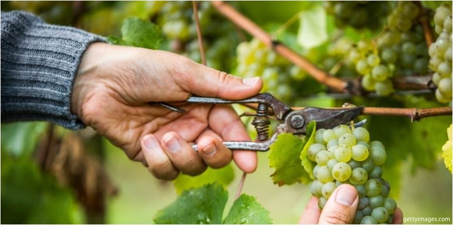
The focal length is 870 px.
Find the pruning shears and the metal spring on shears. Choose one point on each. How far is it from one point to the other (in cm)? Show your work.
Pruning shears: pixel (282, 116), depth ~ 75.4 cm
Metal spring on shears: pixel (261, 122), depth ~ 76.1 cm
Difference across the image ~ 1.8 cm
Depth difference = 76.1 - 75.4 = 0.7 cm
Total distance = sqrt(difference across the image**2 + depth difference**2) = sqrt(1.8**2 + 0.7**2) = 1.9 cm
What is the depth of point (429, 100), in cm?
82.0
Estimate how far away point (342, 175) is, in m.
0.675
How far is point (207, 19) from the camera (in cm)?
102.2
